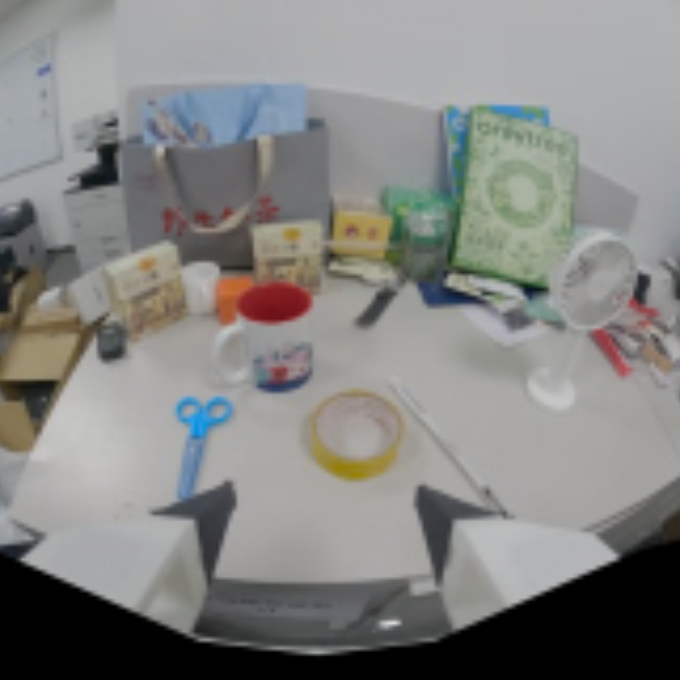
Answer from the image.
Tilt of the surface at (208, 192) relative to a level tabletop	84 deg
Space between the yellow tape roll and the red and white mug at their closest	2 inches
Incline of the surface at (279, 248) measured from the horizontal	90 deg
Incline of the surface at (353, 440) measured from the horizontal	0 deg
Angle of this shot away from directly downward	52 deg
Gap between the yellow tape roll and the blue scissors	4 inches
